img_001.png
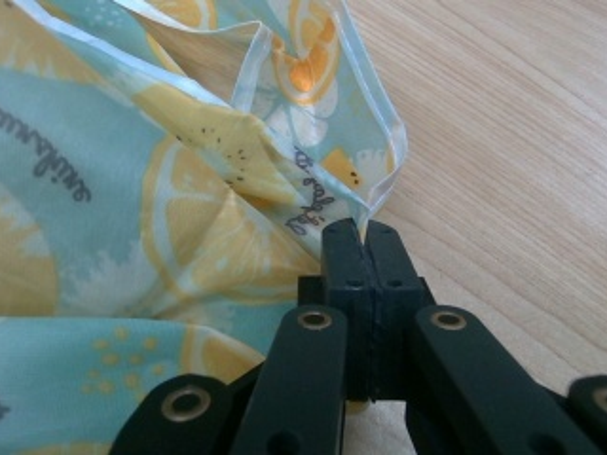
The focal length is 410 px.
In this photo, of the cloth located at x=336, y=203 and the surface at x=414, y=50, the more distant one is the surface at x=414, y=50.
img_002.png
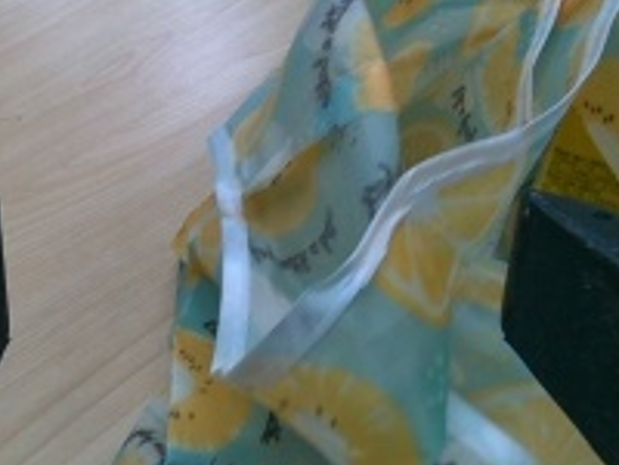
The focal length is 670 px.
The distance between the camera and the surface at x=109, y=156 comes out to 0.31 meters.
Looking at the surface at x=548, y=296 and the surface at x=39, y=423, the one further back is the surface at x=39, y=423.
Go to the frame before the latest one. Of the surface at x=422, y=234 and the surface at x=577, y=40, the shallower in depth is the surface at x=422, y=234.
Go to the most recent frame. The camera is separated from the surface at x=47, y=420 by 0.23 meters.
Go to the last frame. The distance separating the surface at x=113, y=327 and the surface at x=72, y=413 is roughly 0.04 meters.
